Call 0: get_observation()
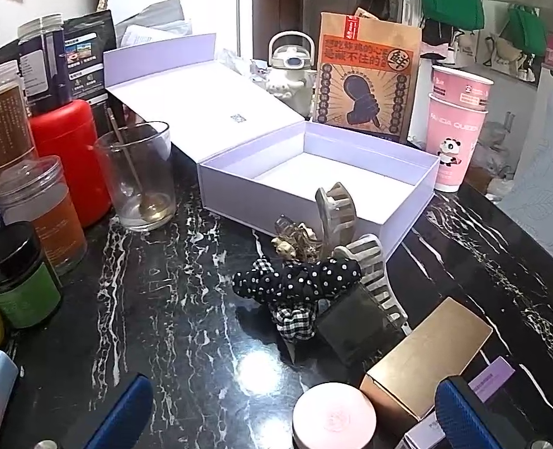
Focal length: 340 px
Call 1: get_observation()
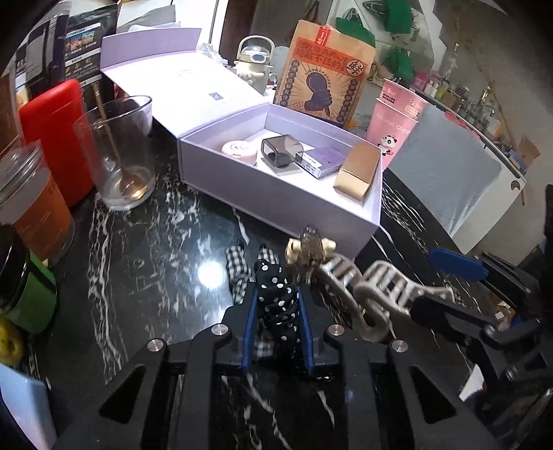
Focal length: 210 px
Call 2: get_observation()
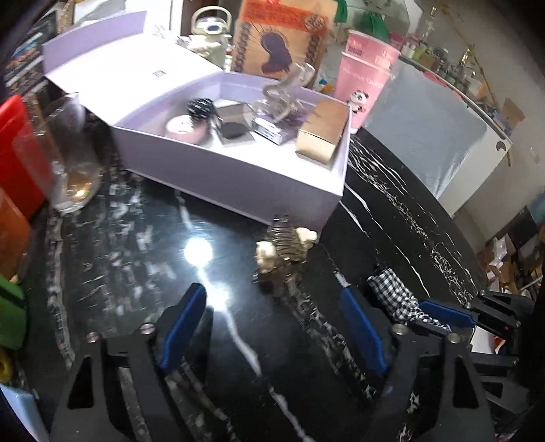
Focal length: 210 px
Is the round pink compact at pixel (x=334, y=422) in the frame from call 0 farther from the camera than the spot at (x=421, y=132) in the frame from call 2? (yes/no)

No

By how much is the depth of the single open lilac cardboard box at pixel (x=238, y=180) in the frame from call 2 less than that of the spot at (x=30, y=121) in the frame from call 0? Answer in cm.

15.3 cm

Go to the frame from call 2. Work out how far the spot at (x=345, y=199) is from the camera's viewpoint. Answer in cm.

22.0 cm

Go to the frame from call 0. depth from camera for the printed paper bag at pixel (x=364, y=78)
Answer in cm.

48.3 cm

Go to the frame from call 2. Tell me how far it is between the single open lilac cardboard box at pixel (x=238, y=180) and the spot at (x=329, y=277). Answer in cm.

10.7 cm

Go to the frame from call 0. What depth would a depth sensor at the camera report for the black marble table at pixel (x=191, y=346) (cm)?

24.5 cm

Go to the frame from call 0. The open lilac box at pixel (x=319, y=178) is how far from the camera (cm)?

47.8 cm

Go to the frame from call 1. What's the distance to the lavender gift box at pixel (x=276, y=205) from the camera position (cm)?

20.4 cm

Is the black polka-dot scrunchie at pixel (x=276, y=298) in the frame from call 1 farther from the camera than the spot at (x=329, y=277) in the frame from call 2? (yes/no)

No

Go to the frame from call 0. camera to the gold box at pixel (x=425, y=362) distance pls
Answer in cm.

18.4 cm

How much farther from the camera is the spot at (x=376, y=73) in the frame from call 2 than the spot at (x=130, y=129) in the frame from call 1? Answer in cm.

7.3 cm

